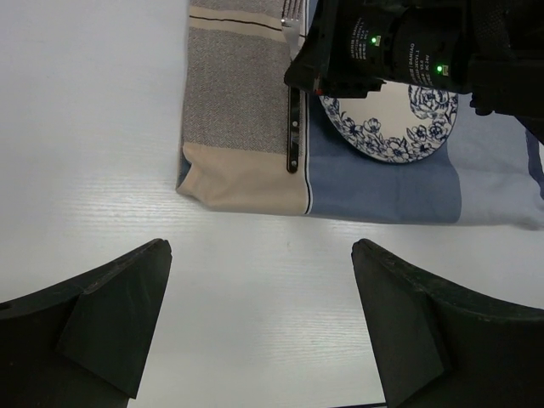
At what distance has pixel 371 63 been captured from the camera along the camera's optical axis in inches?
10.14

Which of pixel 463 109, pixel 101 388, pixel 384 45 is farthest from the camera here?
pixel 463 109

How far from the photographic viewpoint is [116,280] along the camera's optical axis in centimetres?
10.0

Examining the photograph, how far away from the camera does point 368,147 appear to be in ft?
1.373

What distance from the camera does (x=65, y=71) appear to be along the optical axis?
34.9 centimetres

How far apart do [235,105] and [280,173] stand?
96mm

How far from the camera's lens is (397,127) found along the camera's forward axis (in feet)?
1.447

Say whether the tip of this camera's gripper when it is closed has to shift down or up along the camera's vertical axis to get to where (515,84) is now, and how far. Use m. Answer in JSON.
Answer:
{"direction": "up", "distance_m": 0.082}

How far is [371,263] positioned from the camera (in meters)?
0.125

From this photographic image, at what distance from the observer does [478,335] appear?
60 mm

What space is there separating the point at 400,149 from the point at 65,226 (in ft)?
1.316

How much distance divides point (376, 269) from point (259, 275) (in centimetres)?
27.1

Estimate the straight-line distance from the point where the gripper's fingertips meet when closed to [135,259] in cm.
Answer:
5.4

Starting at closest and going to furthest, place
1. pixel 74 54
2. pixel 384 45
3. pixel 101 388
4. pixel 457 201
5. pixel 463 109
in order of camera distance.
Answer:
pixel 101 388 < pixel 384 45 < pixel 74 54 < pixel 457 201 < pixel 463 109

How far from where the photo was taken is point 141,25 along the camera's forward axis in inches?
14.79

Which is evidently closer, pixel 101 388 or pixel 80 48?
pixel 101 388

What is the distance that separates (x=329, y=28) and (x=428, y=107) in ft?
0.835

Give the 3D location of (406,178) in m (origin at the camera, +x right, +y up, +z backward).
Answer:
(0.169, 0.039, -0.423)

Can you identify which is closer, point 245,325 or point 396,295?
point 396,295

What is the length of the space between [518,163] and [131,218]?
0.543 meters

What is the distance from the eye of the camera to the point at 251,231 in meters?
0.382

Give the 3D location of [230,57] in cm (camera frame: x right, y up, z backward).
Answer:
(-5.2, 18.0, -39.3)

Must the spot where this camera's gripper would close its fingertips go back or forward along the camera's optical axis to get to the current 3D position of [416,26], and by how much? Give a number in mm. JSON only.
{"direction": "forward", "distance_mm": 69}

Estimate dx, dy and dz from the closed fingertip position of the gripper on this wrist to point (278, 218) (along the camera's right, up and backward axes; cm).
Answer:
(1.0, 0.4, -24.3)

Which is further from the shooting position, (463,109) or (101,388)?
(463,109)

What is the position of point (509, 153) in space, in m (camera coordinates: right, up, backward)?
(0.351, 0.083, -0.491)
